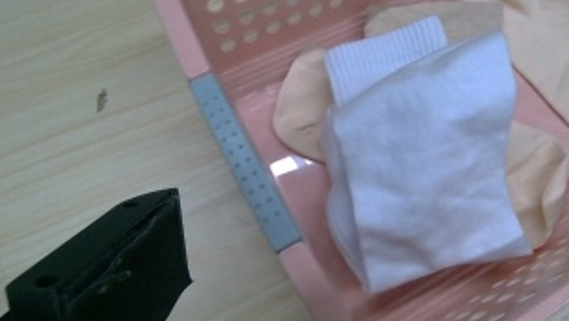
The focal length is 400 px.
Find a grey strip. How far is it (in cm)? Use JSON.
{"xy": [247, 163], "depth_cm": 15.1}
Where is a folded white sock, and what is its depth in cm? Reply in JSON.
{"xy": [426, 174], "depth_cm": 18.4}
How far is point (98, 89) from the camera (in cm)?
25.2
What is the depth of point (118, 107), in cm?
24.8
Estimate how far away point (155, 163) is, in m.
0.238
